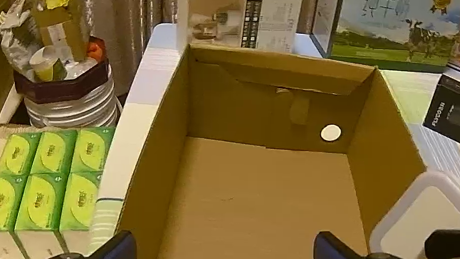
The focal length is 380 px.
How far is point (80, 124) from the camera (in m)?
1.036
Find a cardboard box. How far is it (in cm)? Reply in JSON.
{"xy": [229, 6], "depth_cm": 53.3}
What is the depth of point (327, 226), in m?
0.370
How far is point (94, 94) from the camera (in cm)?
103.8
